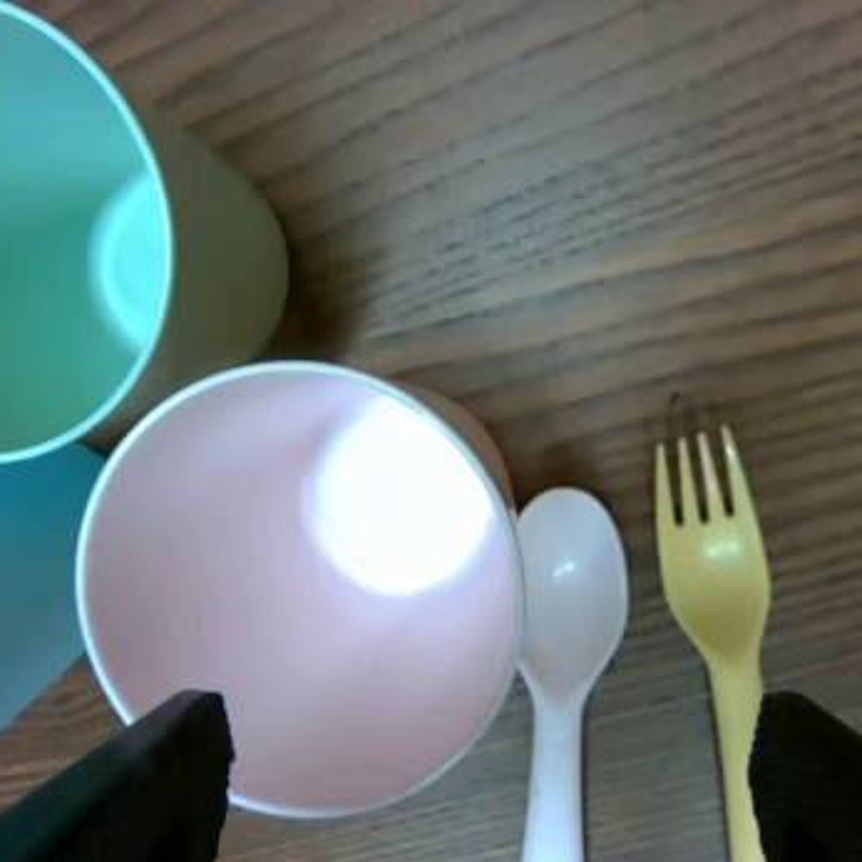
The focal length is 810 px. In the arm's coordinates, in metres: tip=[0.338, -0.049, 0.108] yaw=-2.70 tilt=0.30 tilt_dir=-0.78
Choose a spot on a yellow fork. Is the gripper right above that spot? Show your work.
Yellow fork: pixel (709, 542)
Going straight down, the gripper lands at: (503, 616)
Gap right in the picture ≈ 0.045 m
Gap up in the picture ≈ -0.003 m
Picture right, in the arm's axes = (cos(yaw), sin(yaw)) = (cos(-2.70), sin(-2.70)) = (-0.904, -0.427)
Picture up, in the arm's axes = (-sin(yaw), cos(yaw)) = (0.427, -0.904)
Move = gap right × picture right + gap up × picture up = 0.045 × (-0.904, -0.427) + (-0.003) × (0.427, -0.904) = (-0.042, -0.017) m
New position = tip + move = (0.338, -0.049) + (-0.042, -0.017) = (0.296, -0.066) m
Distance to move = √((-0.042)² + (-0.017)²) = 0.045 m
Lined up (within 0.02 m)? 0.045 ≥ 0.02, so no
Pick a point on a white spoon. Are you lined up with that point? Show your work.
White spoon: pixel (575, 567)
Going straight down, the gripper lands at: (503, 616)
Gap right in the picture ≈ 0.012 m
Gap up in the picture ≈ -0.010 m (as if seen from straight overhead; perspective puts the point's pixel above the landing spot)
Picture right, in the arm's axes = (cos(yaw), sin(yaw)) = (cos(-2.70), sin(-2.70)) = (-0.904, -0.427)
Picture up, in the arm's axes = (-sin(yaw), cos(yaw)) = (0.427, -0.904)
Move = gap right × picture right + gap up × picture up = 0.012 × (-0.904, -0.427) + (-0.010) × (0.427, -0.904) = (-0.015, 0.004) m
New position = tip + move = (0.338, -0.049) + (-0.015, 0.004) = (0.323, -0.045) m
Distance to move = √((-0.015)² + 0.004²) = 0.016 m
Lined up (within 0.02 m)? 0.016 < 0.02, so yes
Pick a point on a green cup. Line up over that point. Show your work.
Green cup: pixel (13, 252)
Going straight down, the gripper lands at: (503, 616)
Gap right in the picture ≈ -0.121 m
Gap up in the picture ≈ 0.065 m
Picture right, in the arm's axes = (cos(yaw), sin(yaw)) = (cos(-2.70), sin(-2.70)) = (-0.904, -0.427)
Picture up, in the arm's axes = (-sin(yaw), cos(yaw)) = (0.427, -0.904)
Move = gap right × picture right + gap up × picture up = -0.121 × (-0.904, -0.427) + 0.065 × (0.427, -0.904) = (0.137, -0.007) m
New position = tip + move = (0.338, -0.049) + (0.137, -0.007) = (0.475, -0.056) m
Distance to move = √(0.137² + (-0.007)²) = 0.137 m
Lined up before moving (within 0.02 m)? 0.137 ≥ 0.02, so no
